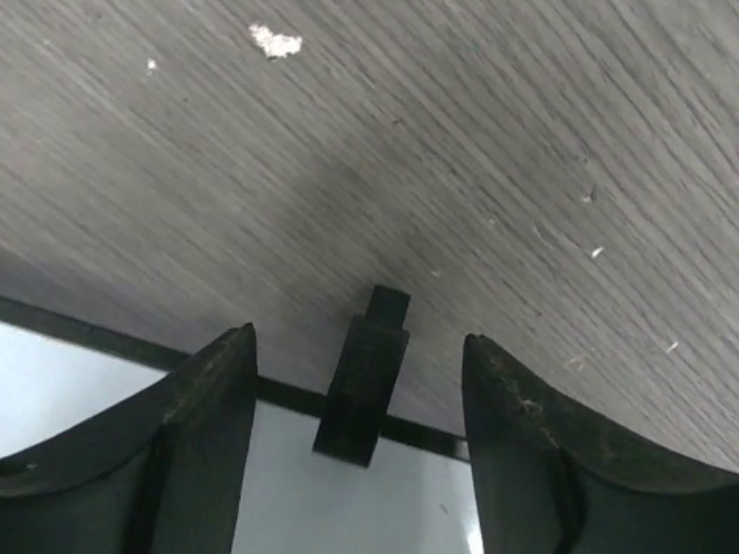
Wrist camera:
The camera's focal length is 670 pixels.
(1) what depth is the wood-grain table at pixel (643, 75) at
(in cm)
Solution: 12.7
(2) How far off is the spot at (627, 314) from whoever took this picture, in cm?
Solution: 15.9
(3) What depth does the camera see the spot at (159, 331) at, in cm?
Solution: 18.0
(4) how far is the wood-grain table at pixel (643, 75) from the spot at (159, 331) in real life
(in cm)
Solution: 13.2
